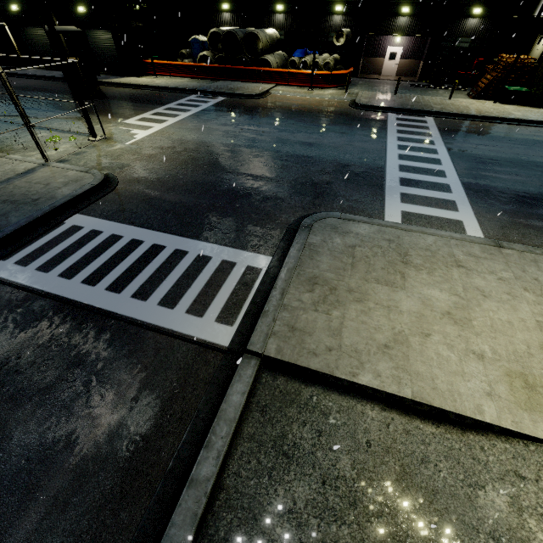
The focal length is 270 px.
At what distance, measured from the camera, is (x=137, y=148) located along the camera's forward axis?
12.9m

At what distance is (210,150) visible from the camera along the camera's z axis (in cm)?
1290

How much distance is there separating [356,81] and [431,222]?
26.2 meters

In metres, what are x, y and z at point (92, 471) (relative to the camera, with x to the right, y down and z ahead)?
(-2.49, 2.79, 3.79)

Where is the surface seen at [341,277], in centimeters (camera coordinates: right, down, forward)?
(163, 15, 634)

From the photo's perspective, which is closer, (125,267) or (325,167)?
(125,267)

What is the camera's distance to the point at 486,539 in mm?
3340

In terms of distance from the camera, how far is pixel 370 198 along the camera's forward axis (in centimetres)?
971

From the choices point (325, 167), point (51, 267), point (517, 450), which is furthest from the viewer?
point (325, 167)

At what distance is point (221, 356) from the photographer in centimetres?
510

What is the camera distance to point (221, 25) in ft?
98.8

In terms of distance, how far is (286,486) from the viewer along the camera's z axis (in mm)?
3867

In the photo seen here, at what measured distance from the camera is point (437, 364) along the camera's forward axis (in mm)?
4785

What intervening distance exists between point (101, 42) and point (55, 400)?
35.4 meters

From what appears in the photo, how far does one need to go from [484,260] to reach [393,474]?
5708 mm

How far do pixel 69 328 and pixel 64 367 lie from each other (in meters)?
0.92

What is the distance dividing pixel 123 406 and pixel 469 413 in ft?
18.0

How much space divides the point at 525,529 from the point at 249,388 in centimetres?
389

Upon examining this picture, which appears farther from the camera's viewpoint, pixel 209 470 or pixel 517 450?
pixel 517 450

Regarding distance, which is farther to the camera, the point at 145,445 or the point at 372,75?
the point at 372,75

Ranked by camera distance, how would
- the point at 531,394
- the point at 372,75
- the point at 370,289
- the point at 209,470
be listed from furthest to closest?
1. the point at 372,75
2. the point at 370,289
3. the point at 531,394
4. the point at 209,470

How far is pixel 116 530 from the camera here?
11.0ft

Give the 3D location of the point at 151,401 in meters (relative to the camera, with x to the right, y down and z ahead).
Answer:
(-1.98, 2.15, 4.49)
